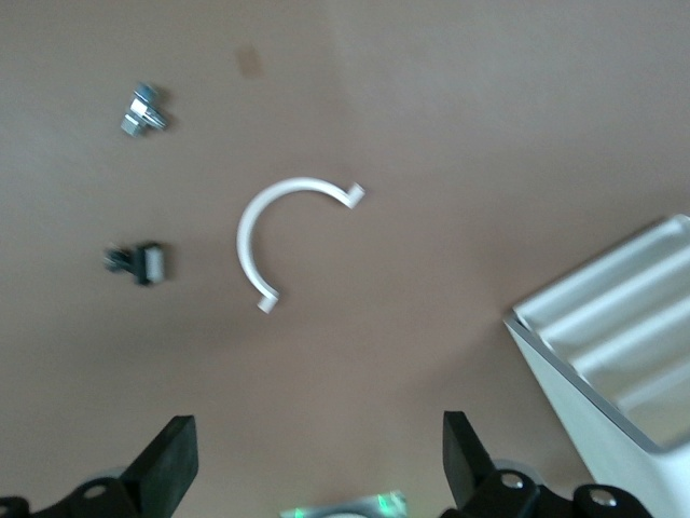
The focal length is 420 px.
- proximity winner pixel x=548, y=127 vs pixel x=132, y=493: Pixel x=132, y=493.
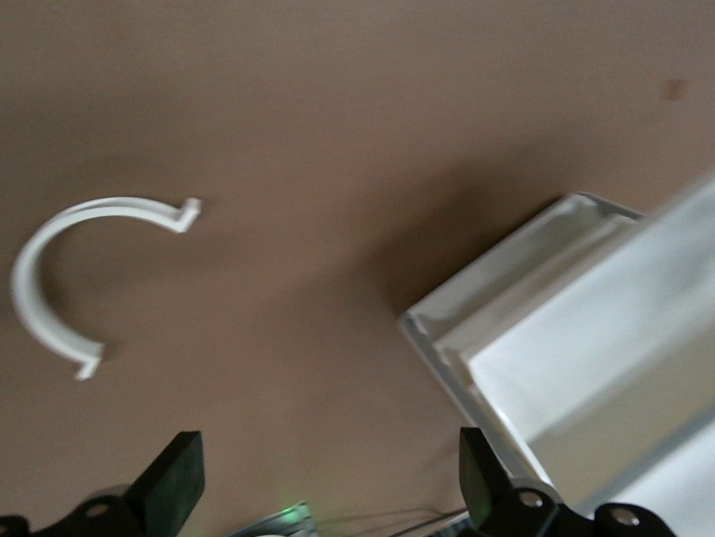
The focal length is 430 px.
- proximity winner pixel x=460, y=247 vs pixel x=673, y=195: Pixel x=460, y=247.
